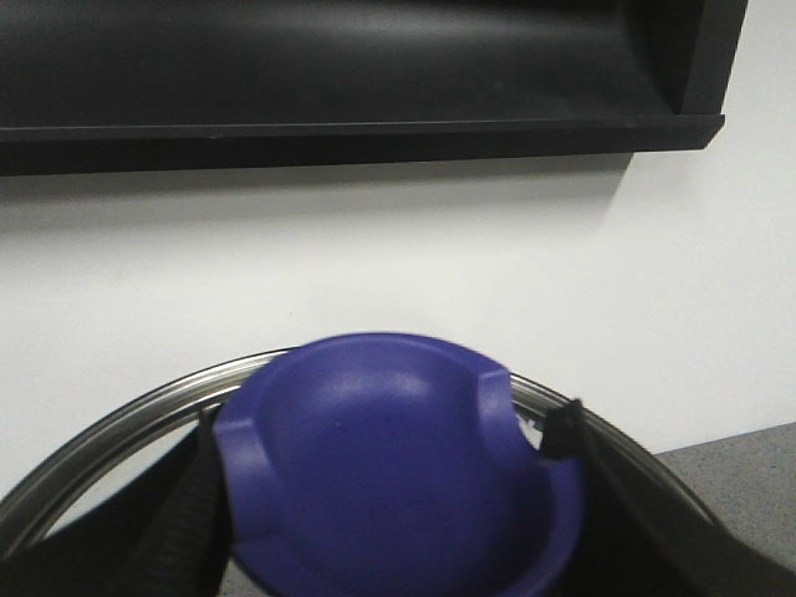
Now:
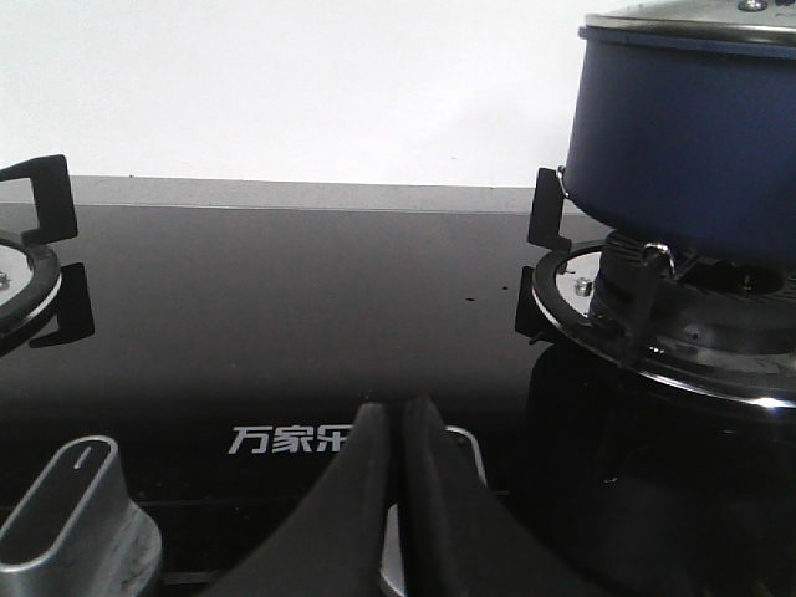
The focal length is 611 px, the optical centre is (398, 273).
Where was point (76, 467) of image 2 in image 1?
out of view
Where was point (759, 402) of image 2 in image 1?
out of view
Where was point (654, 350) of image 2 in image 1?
out of view
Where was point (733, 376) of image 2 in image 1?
out of view
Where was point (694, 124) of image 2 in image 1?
out of view
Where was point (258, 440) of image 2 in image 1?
out of view
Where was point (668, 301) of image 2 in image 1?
out of view
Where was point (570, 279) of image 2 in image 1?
out of view
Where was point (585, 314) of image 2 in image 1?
out of view
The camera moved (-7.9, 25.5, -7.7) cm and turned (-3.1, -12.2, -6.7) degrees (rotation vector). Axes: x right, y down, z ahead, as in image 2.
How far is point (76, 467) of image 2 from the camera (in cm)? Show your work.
In image 1: out of view, so can't triangulate
Depth by eye ≈ 16.4 cm
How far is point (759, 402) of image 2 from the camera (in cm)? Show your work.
In image 1: out of view, so can't triangulate
Depth by eye ≈ 26.4 cm
